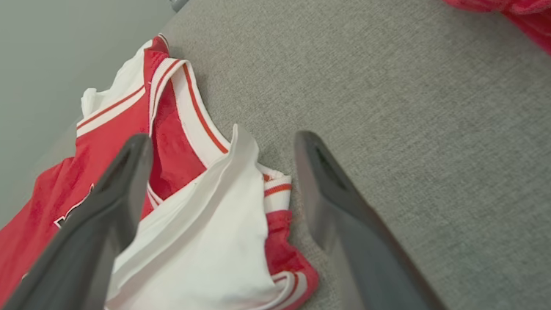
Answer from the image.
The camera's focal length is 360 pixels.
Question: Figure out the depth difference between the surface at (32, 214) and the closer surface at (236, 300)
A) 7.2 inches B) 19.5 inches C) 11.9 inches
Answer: A

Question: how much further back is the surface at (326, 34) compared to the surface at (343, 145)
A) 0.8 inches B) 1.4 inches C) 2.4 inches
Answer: B

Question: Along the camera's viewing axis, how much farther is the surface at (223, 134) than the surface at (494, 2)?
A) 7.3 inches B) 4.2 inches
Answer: B

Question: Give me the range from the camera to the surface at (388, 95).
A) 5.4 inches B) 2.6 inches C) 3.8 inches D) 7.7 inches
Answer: D

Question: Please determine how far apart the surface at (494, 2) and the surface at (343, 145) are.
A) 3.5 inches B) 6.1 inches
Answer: A

